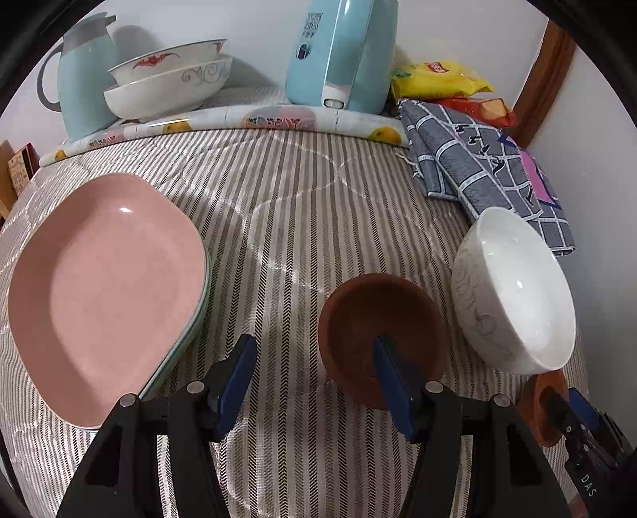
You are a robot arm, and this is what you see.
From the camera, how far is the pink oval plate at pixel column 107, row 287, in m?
0.113 m
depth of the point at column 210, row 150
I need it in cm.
21.1 cm
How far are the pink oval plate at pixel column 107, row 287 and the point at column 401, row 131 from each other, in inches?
12.4 in
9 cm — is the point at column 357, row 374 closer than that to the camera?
No
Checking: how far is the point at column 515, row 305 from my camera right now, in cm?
14.9 cm
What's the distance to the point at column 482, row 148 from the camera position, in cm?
21.2 cm
